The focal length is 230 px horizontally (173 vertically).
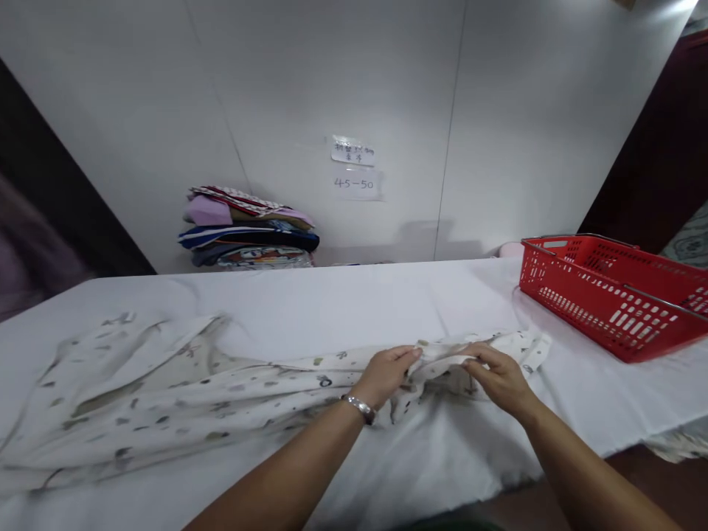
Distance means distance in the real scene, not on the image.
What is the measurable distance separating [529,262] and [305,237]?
0.905 meters

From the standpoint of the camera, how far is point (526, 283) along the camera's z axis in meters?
0.636

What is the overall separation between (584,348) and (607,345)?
0.059m

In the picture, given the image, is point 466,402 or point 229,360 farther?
point 229,360

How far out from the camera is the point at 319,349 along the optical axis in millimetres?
532

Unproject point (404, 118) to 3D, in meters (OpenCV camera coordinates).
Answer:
(0.247, -0.965, 1.108)

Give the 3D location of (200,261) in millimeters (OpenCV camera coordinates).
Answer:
(-573, -19, 1111)

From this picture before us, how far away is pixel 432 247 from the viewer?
159.6cm

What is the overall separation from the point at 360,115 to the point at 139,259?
53.52 inches

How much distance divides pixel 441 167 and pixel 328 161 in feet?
2.028

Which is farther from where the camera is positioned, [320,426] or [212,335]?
[212,335]

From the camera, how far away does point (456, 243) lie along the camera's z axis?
5.372 ft

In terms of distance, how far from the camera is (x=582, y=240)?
0.612 meters

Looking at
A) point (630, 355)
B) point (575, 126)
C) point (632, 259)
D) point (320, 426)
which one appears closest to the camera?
point (320, 426)

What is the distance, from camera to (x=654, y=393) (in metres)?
0.311

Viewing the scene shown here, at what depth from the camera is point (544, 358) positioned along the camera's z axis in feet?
1.351

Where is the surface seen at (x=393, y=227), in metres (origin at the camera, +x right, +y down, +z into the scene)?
(0.251, -0.322, 1.443)

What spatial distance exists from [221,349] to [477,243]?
1.714 metres

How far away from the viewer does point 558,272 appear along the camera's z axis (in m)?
0.507

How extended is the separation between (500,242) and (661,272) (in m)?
1.305

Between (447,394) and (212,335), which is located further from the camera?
(212,335)

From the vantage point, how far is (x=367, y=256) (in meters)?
1.584

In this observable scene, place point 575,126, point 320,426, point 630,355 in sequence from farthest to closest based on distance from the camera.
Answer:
point 575,126 > point 630,355 > point 320,426
